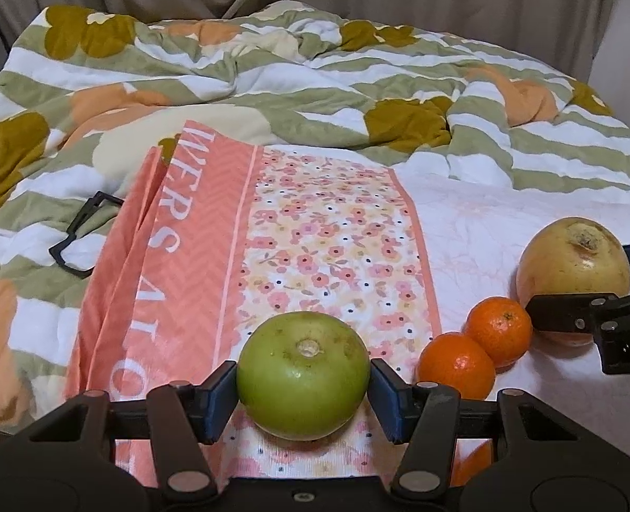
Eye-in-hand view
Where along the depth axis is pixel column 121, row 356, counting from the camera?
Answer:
I'd estimate 17.4 cm.
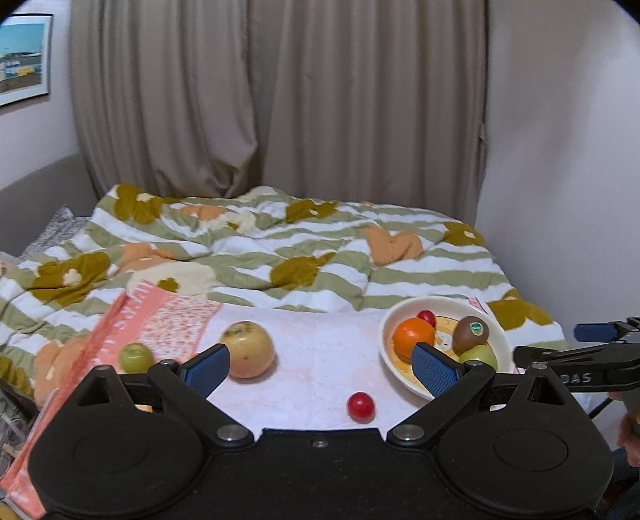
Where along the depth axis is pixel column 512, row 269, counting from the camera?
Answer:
I'd estimate 104.7 cm.
